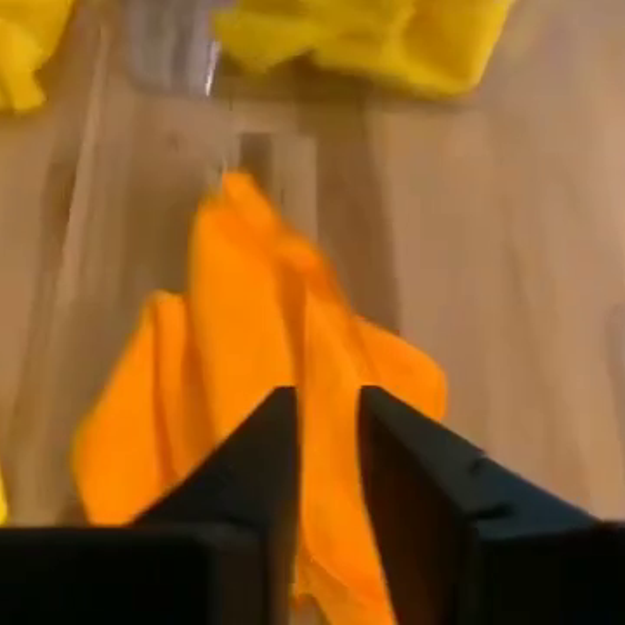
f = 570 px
Prompt: What is the distance between the camera and the orange microfiber towel @ (261, 330) (cm)?
Response: 25.8 cm

Prompt: Measure how far the yellow towel @ (415, 44) sits above or below the gripper's centerline in the wrist view. I need it in cm.
Response: 8.9 cm up

Prompt: Still short of the yellow towel @ (415, 44) after the jaws advance 60 cm straight ahead? Yes or no?
Response: no

Prompt: Checking alignment with the orange microfiber towel @ (261, 330): does the arm go left or right?
Response: left

Prompt: The yellow towel @ (415, 44) sits on which side of the fingers, left or right?
Response: right

